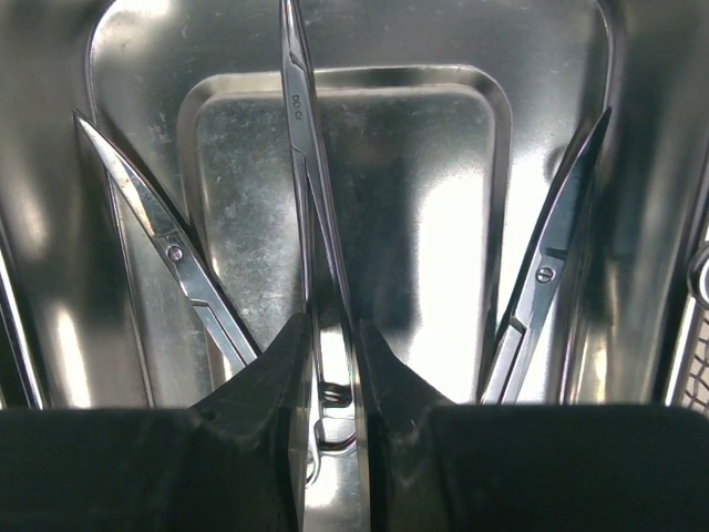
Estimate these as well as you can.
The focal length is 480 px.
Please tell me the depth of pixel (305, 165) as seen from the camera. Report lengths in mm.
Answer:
135
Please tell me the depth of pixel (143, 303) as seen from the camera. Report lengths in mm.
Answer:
159
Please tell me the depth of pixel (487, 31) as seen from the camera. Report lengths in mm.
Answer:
129
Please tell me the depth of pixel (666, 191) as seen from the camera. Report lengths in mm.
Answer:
108
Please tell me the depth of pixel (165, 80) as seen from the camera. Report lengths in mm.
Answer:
136
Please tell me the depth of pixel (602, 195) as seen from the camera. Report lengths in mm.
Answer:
136
